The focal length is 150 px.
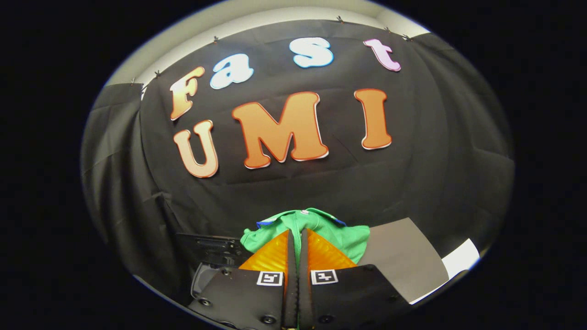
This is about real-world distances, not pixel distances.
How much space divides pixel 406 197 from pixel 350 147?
53.5cm

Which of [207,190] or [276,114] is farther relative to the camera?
[207,190]

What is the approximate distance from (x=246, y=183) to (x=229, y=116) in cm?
36.6

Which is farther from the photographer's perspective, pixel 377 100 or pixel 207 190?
pixel 207 190

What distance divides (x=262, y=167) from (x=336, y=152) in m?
0.334

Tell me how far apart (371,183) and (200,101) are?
98.1 cm

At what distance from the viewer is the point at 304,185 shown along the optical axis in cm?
67.4

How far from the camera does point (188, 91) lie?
522 millimetres

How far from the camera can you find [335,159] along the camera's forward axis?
63.3 cm

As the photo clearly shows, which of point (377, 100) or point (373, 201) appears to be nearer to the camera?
point (377, 100)

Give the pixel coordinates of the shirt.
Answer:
[317, 228]

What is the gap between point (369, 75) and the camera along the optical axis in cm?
48.8

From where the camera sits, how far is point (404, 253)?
331mm

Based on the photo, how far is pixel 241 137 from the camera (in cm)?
60.1

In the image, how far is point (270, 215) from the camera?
733 mm

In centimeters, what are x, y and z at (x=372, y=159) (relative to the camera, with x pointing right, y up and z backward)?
(35.0, 4.2, -62.8)

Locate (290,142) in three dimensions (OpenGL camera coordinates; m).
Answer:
(-0.032, 0.116, -0.608)

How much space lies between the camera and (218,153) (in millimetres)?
627
